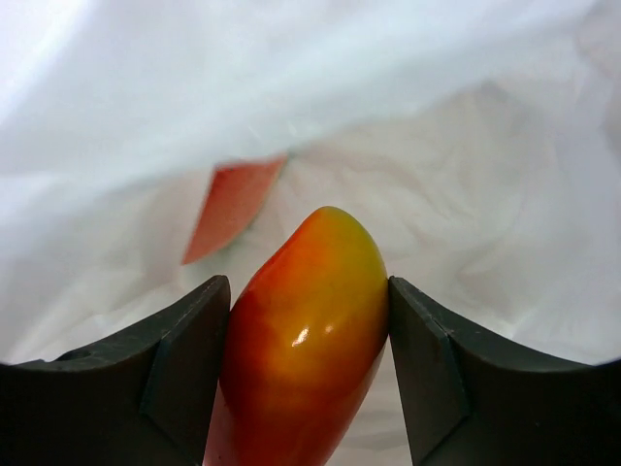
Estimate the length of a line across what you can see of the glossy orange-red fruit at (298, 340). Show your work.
Actual size ≈ 5.2 cm
Edges: (228, 329), (380, 355)
Size in the image = √((380 - 228)² + (355 - 329)²) = 154 px
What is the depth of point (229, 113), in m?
0.281
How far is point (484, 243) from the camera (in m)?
0.213
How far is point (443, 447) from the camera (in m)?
0.083
